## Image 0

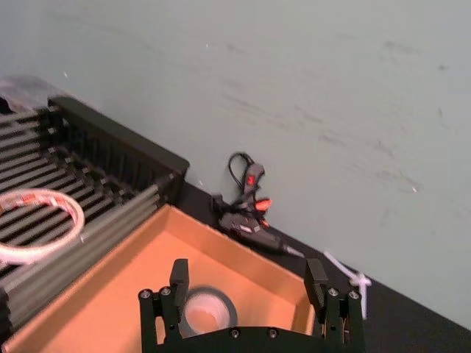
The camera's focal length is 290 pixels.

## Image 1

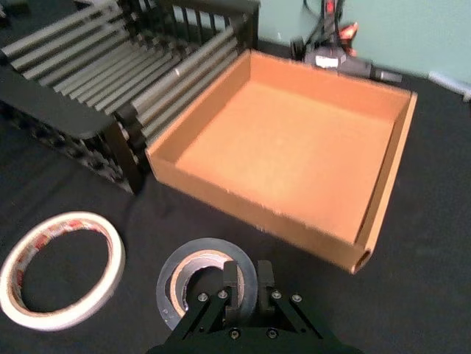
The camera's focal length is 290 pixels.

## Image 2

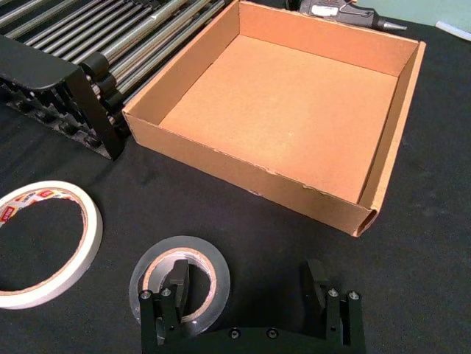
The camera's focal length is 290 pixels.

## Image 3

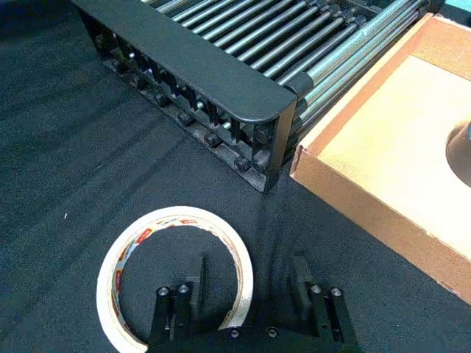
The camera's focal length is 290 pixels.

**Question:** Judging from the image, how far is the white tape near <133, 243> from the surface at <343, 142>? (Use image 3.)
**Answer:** 17.4 cm

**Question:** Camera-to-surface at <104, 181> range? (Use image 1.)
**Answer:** 29.1 cm

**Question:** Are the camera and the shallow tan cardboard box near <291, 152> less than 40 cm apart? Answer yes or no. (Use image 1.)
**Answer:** yes

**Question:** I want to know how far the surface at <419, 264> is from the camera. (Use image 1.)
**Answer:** 22.6 cm

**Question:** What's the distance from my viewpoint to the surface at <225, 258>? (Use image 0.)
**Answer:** 35.1 cm

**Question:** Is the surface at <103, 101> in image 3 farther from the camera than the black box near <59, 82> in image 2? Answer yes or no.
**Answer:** yes

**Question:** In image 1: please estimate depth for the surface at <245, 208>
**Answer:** 23.9 cm

